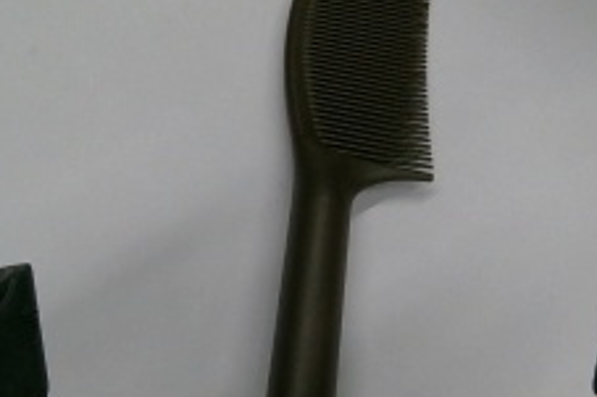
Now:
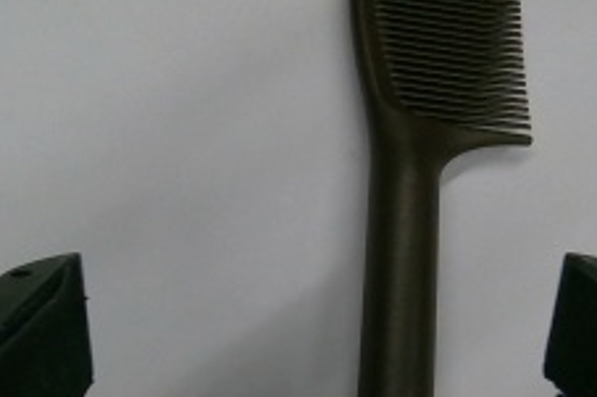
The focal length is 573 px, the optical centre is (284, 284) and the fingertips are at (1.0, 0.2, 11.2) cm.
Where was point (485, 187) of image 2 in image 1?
[394, 219]
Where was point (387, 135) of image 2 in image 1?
[308, 165]
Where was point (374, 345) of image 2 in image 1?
[283, 336]
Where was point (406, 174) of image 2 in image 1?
[322, 197]
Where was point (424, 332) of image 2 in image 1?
[329, 328]
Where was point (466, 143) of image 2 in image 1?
[375, 177]
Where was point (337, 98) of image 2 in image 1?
[271, 140]
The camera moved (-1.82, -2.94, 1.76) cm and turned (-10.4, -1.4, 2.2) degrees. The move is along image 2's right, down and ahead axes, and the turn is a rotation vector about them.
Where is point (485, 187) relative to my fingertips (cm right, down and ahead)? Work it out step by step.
Same point in image 1: (394, 219)
Lens distortion: small
Corrected for the turn = (394, 219) rotated by (10.4, 1.4, -2.2) degrees = (408, 105)
Disparity in y = 105 - 187 = -82 px
Pixels from centre = 105 - 284 = -179 px
Depth = (focal length * move down - pixels from centre * move ahead) / disparity = (573 * (-2.94) - (-179) * 1.76) / (-82) = (-1684.62 - (-315.04)) / (-82) = -1369.58 / (-82) = 16.7 cm
Right of the camera = (x - centre x) * depth / focal length = (485 - 284) * 16.7 / 573 = 5.9 cm
Down from the camera = (y - centre y) * depth / focal length = (187 - 284) * 16.7 / 573 = -2.8 cm
From the fingertips = (right, down, depth) - fingertips = (5.9, -2.8, 16.7) - (1.0, 0.2, 11.2) = (4.9, -3.0, 5.5) cm
Is that point where the fingertips would close? no
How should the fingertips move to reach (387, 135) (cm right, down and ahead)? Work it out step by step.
Same point in image 1: (308, 165)
Lens distortion: small
Corrected for the turn = (308, 165) rotated by (10.4, 1.4, -2.2) degrees = (317, 50)
Disparity in y = 50 - 135 = -85 px
Pixels from centre = 50 - 284 = -234 px
Depth = (focal length * move down - pixels from centre * move ahead) / disparity = (573 * (-2.94) - (-234) * 1.76) / (-85) = (-1684.62 - (-411.84)) / (-85) = -1272.78 / (-85) = 15.0 cm
Right of the camera = (x - centre x) * depth / focal length = (387 - 284) * 15.0 / 573 = 2.7 cm
Down from the camera = (y - centre y) * depth / focal length = (135 - 284) * 15.0 / 573 = -3.9 cm
From the fingertips = (right, down, depth) - fingertips = (2.7, -3.9, 15.0) - (1.0, 0.2, 11.2) = (1.7, -4.1, 3.8) cm
Is that point where the fingertips would close? no
